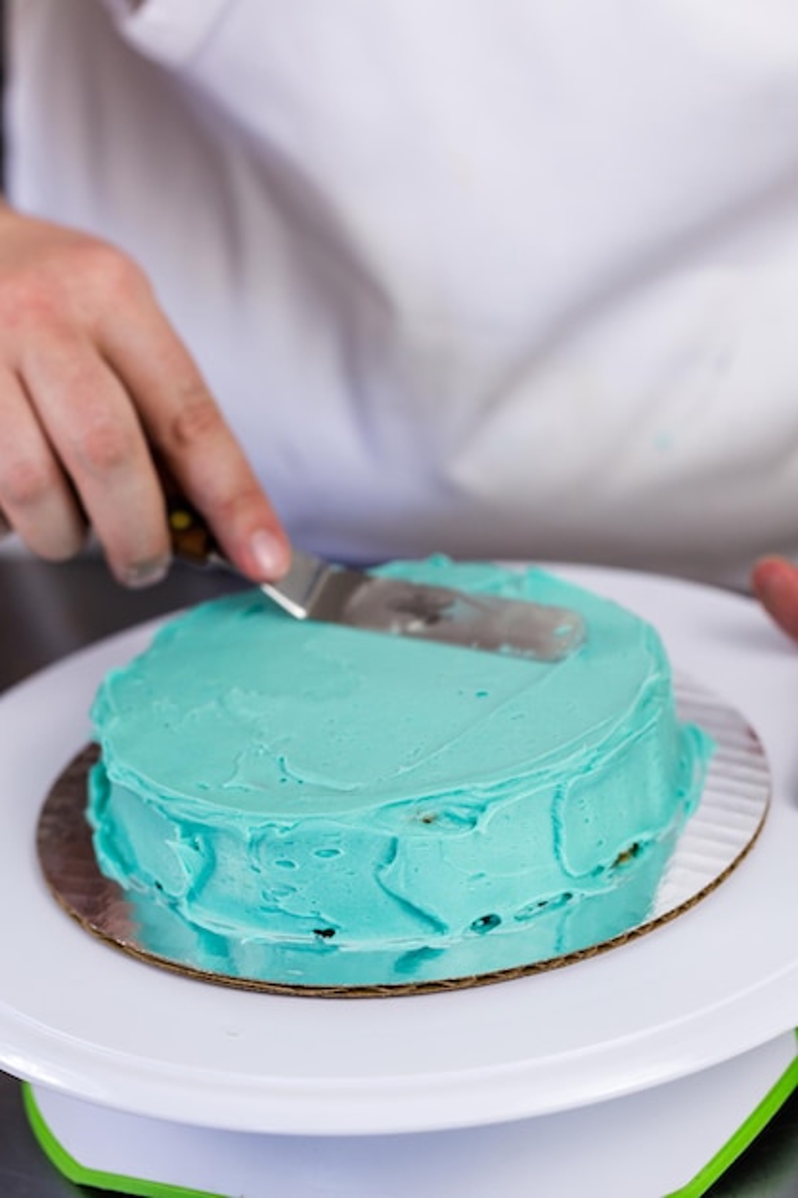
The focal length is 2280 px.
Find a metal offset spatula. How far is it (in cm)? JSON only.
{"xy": [395, 599], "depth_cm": 86.2}
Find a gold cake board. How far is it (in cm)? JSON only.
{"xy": [674, 894], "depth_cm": 72.5}
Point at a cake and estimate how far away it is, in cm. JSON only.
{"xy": [393, 789], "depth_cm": 72.9}
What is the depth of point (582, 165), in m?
0.959
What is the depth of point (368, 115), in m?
0.970
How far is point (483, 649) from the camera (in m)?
0.817
